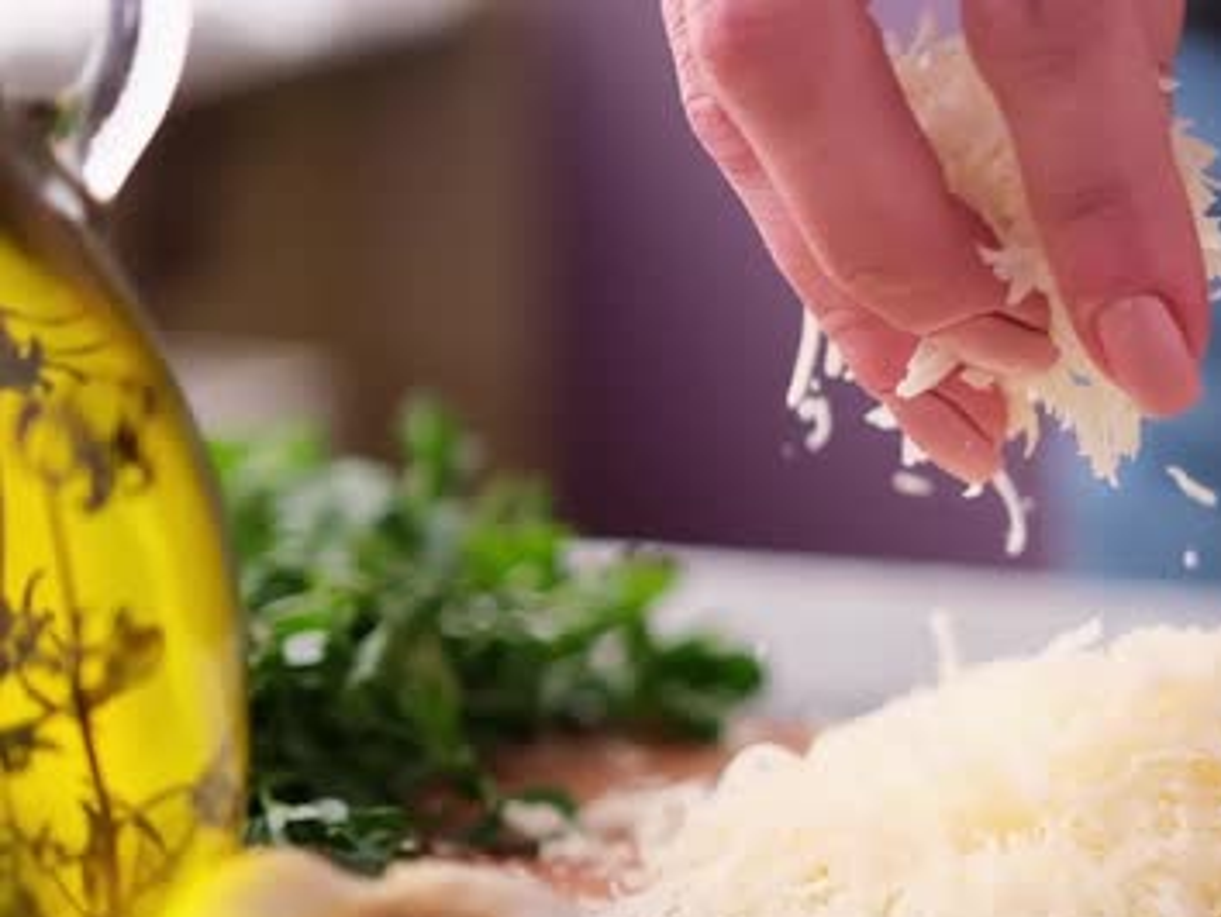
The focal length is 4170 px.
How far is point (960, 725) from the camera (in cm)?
62.0
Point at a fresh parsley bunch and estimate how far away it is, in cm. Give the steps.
Position in the image: (436, 639)
Endpoints: (243, 598), (753, 694)
Span in pixels = √((753 − 243)² + (694 − 598)²) = 519 px
Physical span ≈ 9.1 cm
Depth = focal length × physical span ÷ span in pixels = 4170 × 9.1 ÷ 519 = 73.1 cm
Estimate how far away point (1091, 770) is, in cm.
59.9
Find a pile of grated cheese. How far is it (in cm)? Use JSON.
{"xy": [1160, 877], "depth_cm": 57.9}
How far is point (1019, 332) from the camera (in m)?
0.571
